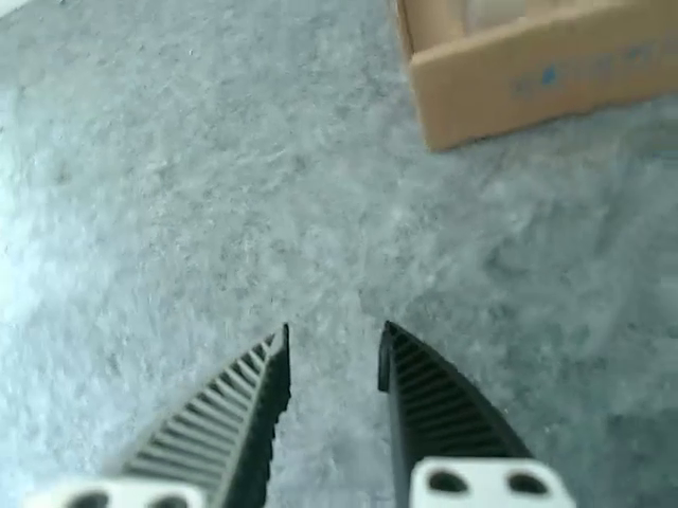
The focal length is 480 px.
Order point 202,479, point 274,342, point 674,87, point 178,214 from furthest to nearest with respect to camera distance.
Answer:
1. point 178,214
2. point 674,87
3. point 274,342
4. point 202,479

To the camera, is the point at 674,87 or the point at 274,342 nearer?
the point at 274,342

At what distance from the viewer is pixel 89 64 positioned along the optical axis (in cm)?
30.5

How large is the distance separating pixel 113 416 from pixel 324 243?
119 millimetres

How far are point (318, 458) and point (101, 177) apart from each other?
19.0 centimetres

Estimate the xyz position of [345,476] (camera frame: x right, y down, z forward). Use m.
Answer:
(0.003, 0.076, 0.166)

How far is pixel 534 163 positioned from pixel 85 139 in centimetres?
24.3

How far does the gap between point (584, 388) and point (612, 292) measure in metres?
0.03

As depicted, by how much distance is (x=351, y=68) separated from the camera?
0.741 ft

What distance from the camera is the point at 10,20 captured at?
0.37 meters

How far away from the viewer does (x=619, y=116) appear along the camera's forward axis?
169 mm

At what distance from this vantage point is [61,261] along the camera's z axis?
250mm

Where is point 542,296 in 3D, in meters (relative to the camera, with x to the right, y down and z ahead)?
(0.069, 0.013, 0.161)

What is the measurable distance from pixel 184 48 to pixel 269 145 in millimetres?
100

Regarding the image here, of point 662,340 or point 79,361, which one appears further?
point 79,361

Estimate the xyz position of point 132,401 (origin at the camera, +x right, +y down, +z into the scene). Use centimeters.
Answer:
(-8.9, 6.2, 20.7)

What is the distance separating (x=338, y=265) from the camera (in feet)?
0.63

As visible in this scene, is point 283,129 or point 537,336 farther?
point 283,129

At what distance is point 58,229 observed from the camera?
0.849 ft

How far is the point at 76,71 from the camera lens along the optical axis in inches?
12.08

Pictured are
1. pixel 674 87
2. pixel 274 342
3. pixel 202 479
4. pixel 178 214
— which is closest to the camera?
pixel 202 479

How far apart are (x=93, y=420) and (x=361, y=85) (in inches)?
7.57

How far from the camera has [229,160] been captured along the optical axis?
0.768ft
